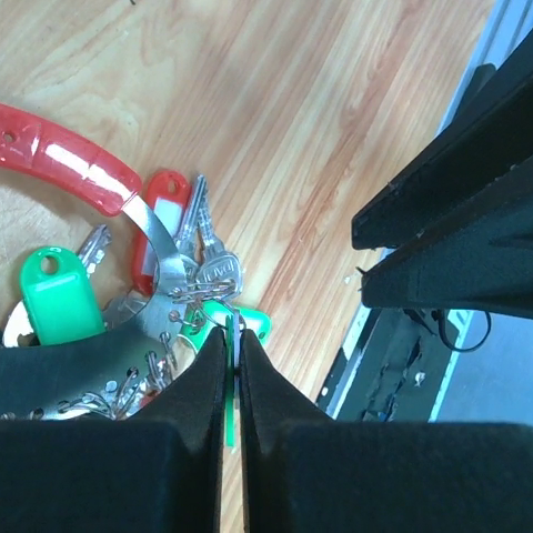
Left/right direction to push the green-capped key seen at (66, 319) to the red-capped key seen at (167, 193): right.
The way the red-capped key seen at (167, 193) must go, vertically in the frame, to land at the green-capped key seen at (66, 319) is down.
